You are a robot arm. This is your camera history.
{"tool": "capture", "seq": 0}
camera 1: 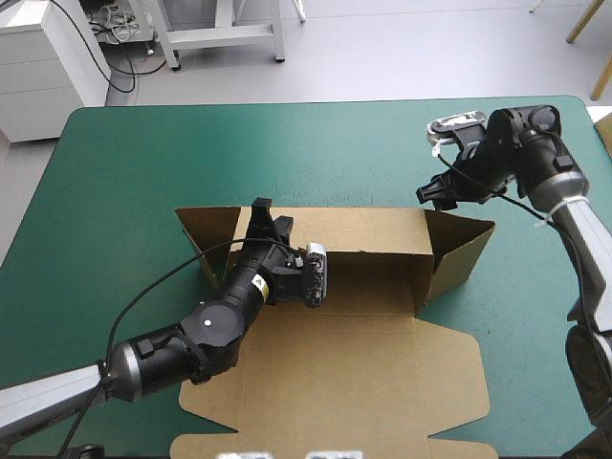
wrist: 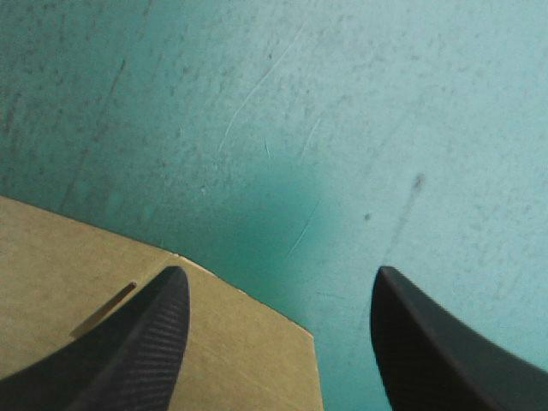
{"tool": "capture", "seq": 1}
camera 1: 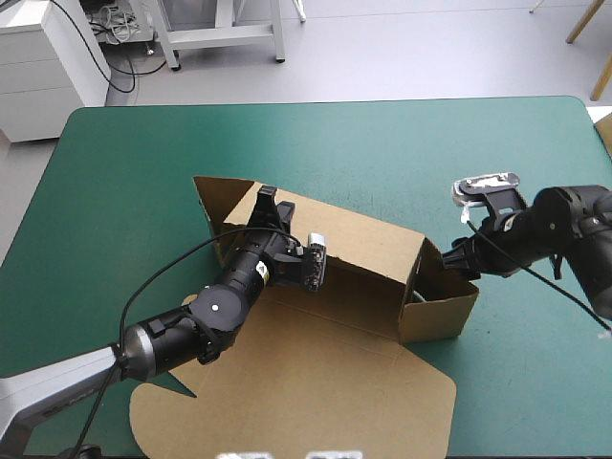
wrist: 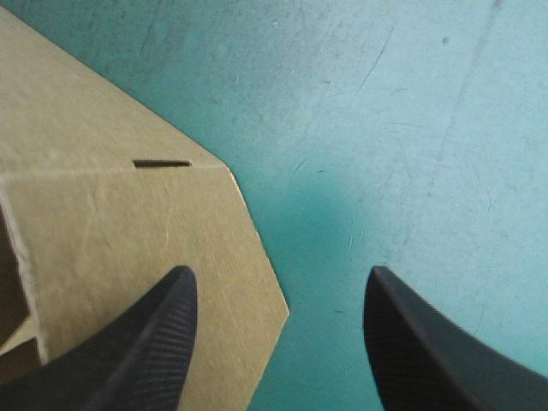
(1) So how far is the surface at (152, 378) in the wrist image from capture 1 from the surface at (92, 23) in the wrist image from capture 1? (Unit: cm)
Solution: About 25.8 centimeters
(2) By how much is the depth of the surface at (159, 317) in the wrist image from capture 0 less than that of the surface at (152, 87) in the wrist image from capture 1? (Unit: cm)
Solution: 18.0 centimeters
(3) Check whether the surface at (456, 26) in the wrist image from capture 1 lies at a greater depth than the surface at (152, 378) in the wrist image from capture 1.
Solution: Yep
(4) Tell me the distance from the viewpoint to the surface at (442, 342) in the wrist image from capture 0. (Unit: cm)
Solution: About 8.1 centimeters
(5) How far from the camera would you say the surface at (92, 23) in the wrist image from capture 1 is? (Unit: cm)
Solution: About 27.8 centimeters
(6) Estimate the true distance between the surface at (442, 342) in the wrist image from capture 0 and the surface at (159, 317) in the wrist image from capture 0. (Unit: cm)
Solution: About 5.9 centimeters
